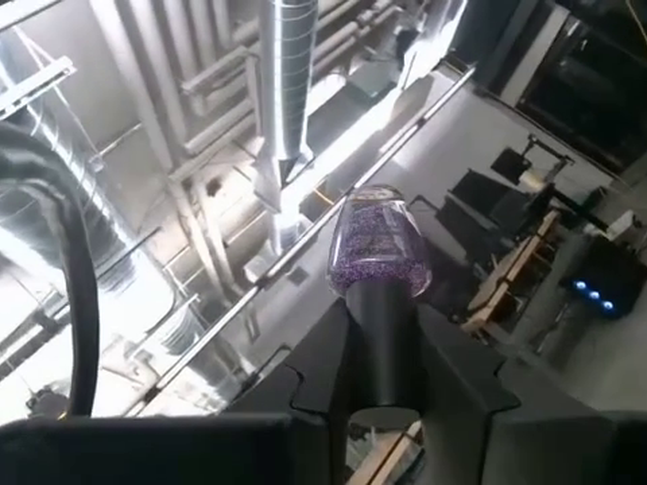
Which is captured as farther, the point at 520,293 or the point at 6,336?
the point at 520,293

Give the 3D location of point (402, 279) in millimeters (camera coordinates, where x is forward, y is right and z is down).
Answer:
(105, 19, 9)

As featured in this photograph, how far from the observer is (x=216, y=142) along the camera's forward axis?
10.314 feet

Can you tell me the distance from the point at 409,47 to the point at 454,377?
4.390 metres

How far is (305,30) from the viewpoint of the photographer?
2.325 metres

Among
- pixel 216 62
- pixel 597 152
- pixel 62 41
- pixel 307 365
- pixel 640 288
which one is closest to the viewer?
pixel 307 365

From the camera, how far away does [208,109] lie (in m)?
2.926

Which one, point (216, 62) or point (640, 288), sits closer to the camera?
point (216, 62)

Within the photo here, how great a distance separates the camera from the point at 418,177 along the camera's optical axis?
4.579 meters

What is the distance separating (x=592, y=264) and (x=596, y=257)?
7.0 cm

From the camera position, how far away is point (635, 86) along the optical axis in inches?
167.91

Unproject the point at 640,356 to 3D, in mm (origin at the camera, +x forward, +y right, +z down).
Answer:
(2632, 2003, 719)

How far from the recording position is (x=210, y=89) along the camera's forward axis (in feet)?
9.198

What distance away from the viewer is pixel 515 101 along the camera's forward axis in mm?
5050

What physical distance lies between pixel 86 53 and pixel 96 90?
0.681 ft

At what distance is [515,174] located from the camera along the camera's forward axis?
13.936 feet

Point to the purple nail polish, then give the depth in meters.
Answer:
[380, 245], 0.107 meters

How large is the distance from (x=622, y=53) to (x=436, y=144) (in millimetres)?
1991
